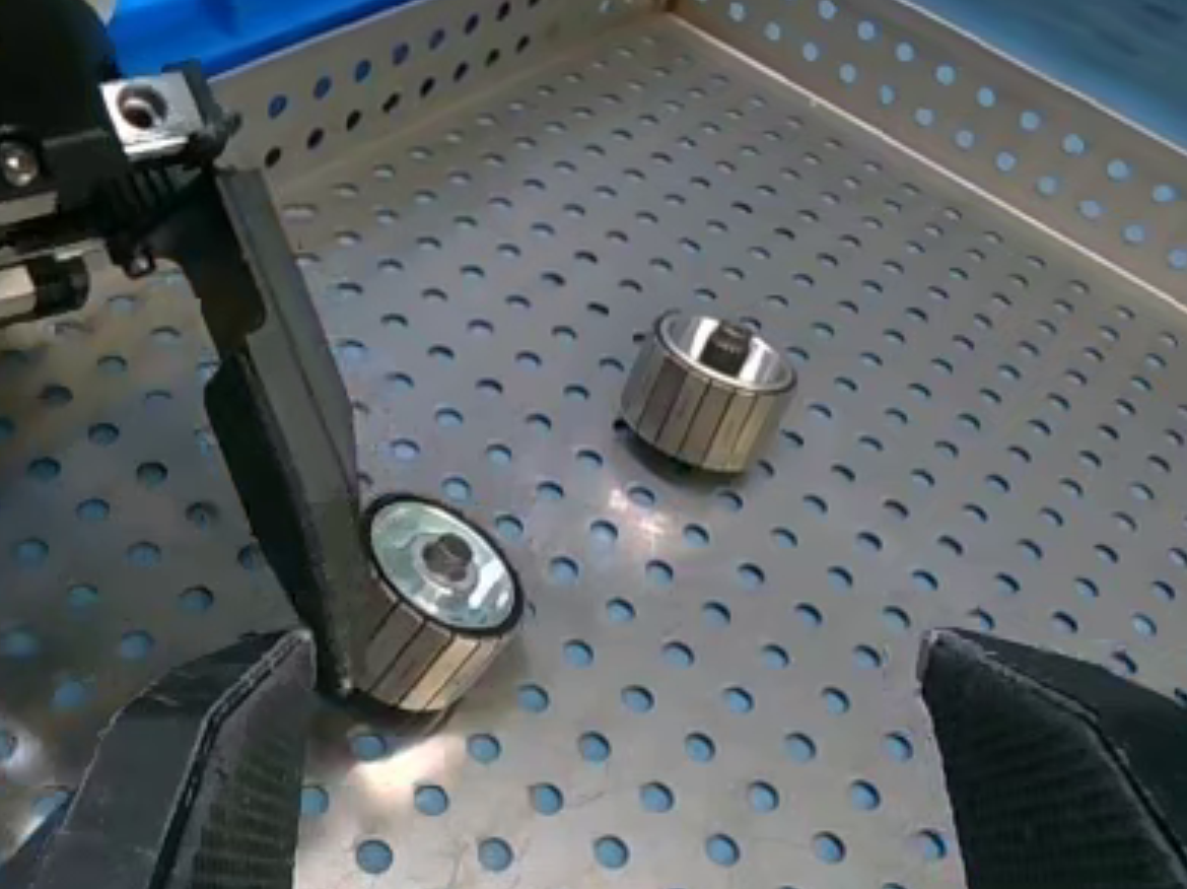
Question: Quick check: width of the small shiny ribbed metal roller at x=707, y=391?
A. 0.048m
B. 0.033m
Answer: B.

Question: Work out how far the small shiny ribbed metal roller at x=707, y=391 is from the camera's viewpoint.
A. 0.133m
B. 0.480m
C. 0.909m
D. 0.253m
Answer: D.

